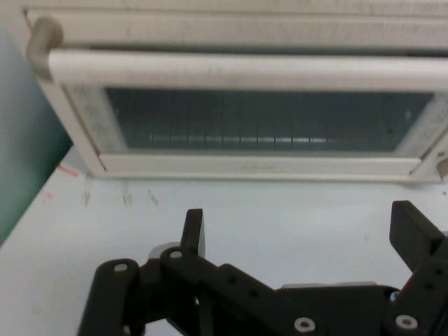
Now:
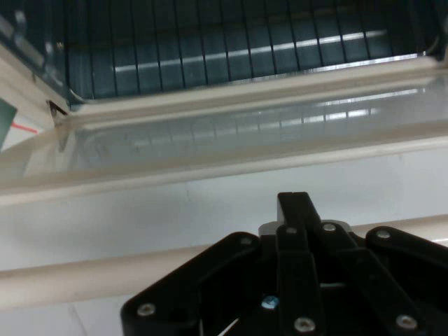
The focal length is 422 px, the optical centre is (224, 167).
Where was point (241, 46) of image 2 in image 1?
[253, 132]
